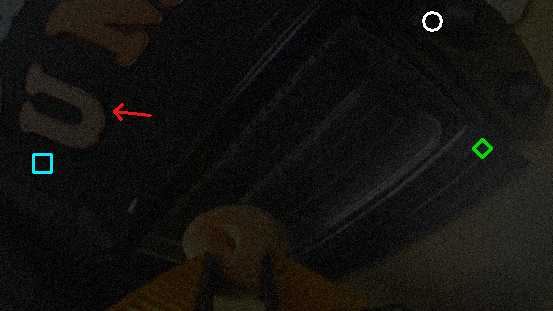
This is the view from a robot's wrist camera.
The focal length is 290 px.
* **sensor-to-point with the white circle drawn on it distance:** 5.2 inches
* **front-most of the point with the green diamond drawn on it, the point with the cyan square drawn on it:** the point with the green diamond drawn on it
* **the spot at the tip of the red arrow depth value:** 24.7 inches
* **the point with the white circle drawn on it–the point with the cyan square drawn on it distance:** 39.2 inches
